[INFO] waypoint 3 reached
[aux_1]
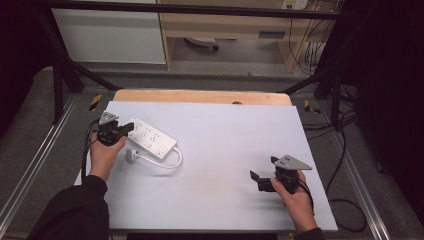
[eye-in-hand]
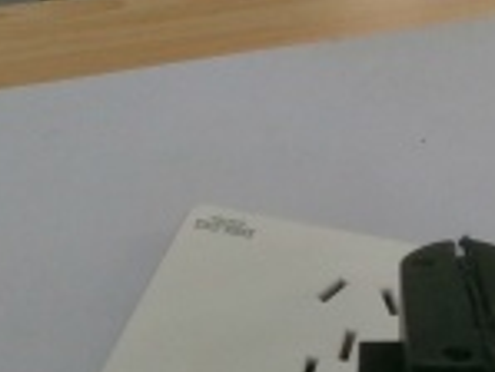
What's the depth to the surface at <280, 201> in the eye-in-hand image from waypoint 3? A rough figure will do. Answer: 23 centimetres.
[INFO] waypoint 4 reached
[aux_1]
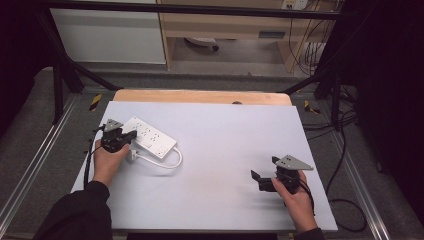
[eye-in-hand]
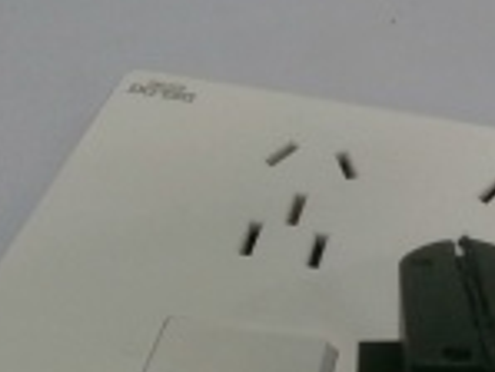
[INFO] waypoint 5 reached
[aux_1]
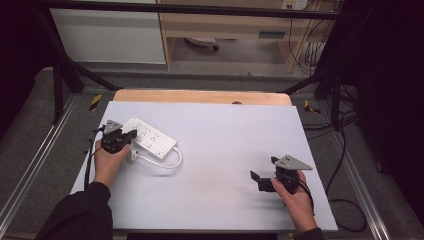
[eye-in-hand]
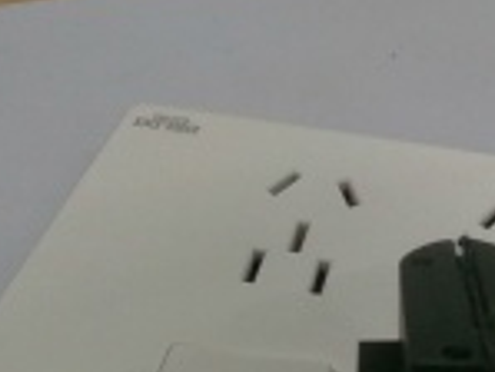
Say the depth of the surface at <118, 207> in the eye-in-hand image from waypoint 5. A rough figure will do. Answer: 15 centimetres.
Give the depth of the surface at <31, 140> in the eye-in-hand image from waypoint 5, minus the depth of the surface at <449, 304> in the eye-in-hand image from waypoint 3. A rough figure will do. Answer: 12 centimetres.
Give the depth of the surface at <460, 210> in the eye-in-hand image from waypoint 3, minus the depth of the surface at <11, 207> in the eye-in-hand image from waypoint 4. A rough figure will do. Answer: 3 centimetres.
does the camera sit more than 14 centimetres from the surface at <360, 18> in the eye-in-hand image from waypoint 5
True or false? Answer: True.
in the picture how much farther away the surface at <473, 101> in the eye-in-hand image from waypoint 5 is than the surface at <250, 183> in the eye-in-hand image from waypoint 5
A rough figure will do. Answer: 6 centimetres.
